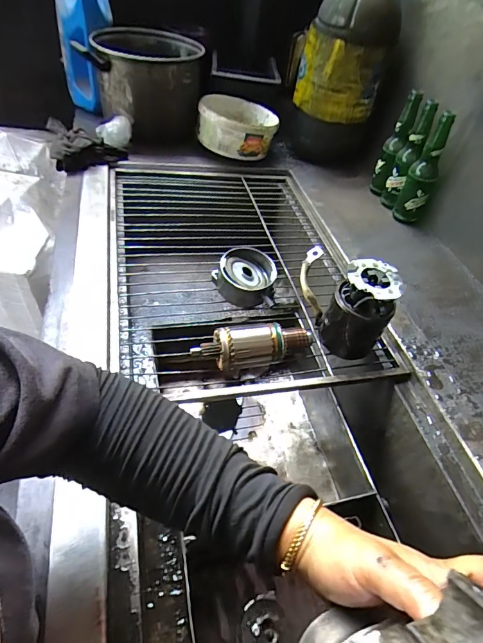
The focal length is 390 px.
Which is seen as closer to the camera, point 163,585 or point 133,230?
point 163,585

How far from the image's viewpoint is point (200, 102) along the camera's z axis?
90.6cm

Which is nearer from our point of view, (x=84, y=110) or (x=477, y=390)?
(x=477, y=390)

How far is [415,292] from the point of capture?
0.69 m

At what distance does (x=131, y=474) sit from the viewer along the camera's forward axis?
0.27 meters

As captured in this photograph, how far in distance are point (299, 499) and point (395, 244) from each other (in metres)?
0.65

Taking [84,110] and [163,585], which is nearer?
[163,585]

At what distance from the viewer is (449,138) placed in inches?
29.62

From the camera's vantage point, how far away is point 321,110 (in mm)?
884

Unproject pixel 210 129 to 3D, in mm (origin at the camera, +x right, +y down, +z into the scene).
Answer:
(-70, -442, 894)

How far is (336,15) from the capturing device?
2.483ft

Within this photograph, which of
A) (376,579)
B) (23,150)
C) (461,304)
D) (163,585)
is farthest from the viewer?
(23,150)

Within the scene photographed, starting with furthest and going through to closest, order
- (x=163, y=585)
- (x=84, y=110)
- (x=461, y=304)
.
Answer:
(x=84, y=110) > (x=461, y=304) > (x=163, y=585)

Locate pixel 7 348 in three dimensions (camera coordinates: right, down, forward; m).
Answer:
(-0.133, 0.015, 0.221)

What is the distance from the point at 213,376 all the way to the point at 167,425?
0.27 meters

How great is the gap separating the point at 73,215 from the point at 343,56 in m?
0.63

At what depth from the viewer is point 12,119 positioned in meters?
1.40

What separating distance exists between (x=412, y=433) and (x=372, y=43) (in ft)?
2.44

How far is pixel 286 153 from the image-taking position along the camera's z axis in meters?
1.01

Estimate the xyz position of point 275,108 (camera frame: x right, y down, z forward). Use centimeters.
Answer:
(9.7, -59.8, 109.0)

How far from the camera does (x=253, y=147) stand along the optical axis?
900 millimetres

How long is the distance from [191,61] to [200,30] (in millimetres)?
354

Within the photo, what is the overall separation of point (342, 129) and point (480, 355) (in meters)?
0.64
